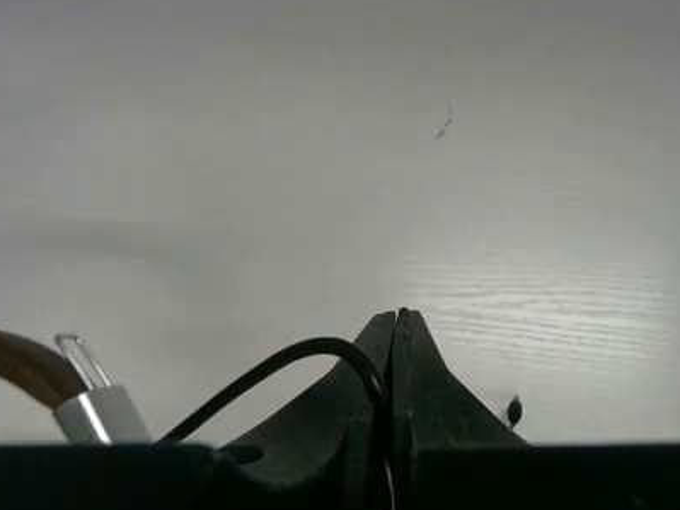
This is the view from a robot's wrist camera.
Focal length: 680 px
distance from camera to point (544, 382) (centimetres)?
40.2 cm.
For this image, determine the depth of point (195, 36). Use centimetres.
It's roughly 50.1 cm from the lens.
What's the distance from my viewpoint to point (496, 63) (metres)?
Around 0.468 m.
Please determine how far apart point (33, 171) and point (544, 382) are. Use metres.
Estimated: 0.367 m.
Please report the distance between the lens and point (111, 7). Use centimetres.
I'd say 51.6 cm.
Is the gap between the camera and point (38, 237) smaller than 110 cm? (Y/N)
Y
